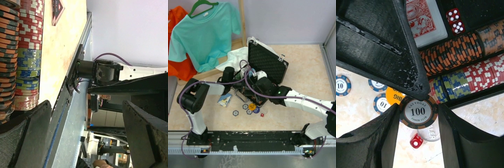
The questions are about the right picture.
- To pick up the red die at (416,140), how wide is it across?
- Close to 0.8 inches.
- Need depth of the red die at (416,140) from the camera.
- About 10.1 inches from the camera.
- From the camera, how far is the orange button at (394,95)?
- Approximately 10.3 inches.
